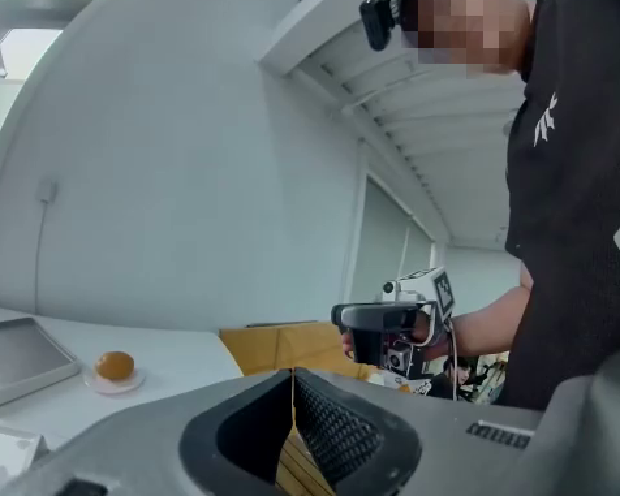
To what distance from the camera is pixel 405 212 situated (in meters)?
2.630

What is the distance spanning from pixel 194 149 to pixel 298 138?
2.363 feet

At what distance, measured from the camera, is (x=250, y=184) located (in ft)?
3.516

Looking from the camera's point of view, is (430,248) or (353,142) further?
(430,248)

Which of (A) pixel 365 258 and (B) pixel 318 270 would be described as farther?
(A) pixel 365 258

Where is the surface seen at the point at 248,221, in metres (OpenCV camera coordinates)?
(-0.341, -0.151, 1.062)

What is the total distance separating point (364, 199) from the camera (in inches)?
70.65

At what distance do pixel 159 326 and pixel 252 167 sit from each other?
3.225 ft

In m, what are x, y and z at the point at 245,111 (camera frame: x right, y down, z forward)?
(-0.361, -0.837, 1.039)

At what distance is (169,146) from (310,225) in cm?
97.2

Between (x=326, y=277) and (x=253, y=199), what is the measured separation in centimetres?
79.8

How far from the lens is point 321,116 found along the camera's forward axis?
1464mm

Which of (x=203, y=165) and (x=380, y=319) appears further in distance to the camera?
(x=203, y=165)

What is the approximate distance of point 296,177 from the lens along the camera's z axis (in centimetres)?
129.2

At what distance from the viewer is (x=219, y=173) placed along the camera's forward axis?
949mm

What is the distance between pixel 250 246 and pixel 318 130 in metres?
1.052

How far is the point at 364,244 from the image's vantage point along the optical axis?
1.959m

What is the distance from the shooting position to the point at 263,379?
0.084m

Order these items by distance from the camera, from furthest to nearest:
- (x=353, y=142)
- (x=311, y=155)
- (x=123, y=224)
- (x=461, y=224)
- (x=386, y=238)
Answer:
1. (x=461, y=224)
2. (x=386, y=238)
3. (x=353, y=142)
4. (x=311, y=155)
5. (x=123, y=224)

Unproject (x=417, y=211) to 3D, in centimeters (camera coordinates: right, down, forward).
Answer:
(153.5, -53.9, 270.3)

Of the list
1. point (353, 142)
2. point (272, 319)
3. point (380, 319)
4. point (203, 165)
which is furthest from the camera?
point (353, 142)

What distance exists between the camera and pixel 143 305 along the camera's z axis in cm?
67.9

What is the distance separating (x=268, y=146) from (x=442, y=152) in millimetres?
1988
